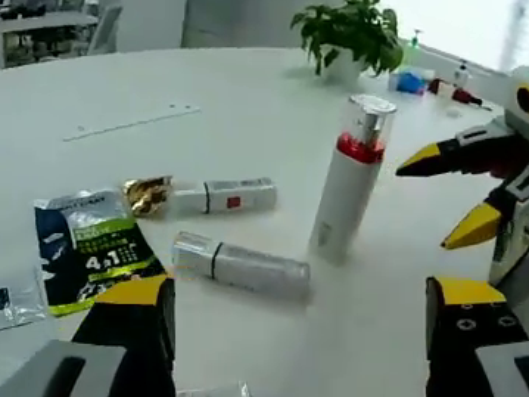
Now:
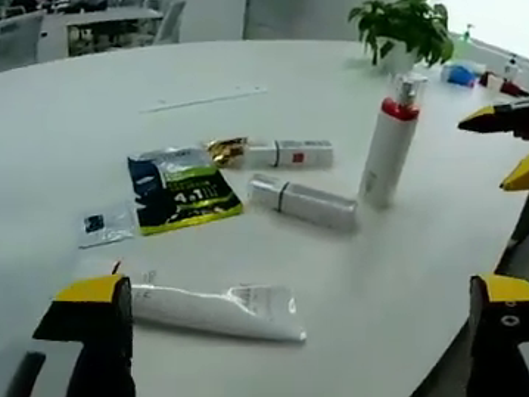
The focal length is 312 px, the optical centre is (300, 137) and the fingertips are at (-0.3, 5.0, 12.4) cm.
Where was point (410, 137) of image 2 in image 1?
[373, 182]
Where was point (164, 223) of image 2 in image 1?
[75, 300]
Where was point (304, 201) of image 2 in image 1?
[242, 268]
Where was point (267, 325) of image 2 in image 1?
out of view
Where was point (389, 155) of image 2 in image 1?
[347, 204]
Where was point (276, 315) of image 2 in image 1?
out of view
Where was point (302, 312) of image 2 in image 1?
out of view
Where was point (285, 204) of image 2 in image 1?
[218, 272]
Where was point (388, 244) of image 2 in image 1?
[348, 310]
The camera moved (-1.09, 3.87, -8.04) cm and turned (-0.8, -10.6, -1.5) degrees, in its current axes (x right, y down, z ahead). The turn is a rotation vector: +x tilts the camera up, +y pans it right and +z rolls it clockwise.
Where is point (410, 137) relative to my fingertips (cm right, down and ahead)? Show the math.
In image 1: (373, 182)
Lens distortion: small
Corrected for the turn = (373, 182) rotated by (0.8, 10.6, 1.5) degrees = (436, 183)
Disparity in y = 183 - 137 = 46 px
Pixels from centre = 183 - 137 = 46 px
Depth = (focal length · move down - pixels from centre · move ahead) / disparity = (312 · 3.87 - 46 · (-8.04)) / 46 = (1207.44 - (-369.84)) / 46 = 1577.28 / 46 = 34.3 cm
Right of the camera ≈ 12.6 cm
Down from the camera ≈ 0.0 cm
From the fingertips = (right, down, depth) - fingertips = (12.6, 0.0, 34.3) - (-0.3, 5.0, 12.4) = (12.9, -5.0, 21.9) cm
Between the fingers? no
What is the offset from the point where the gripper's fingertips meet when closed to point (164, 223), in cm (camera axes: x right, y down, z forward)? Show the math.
In image 1: (75, 300)
Lens distortion: too large to triangulate
Depth ≈ 29.9 cm
Right of the camera ≈ -14.4 cm
Down from the camera ≈ 9.1 cm
From the fingertips = (right, down, depth) - fingertips = (-14.4, 9.1, 29.9) - (-0.3, 5.0, 12.4) = (-14.1, 4.1, 17.5) cm
Between the fingers? no
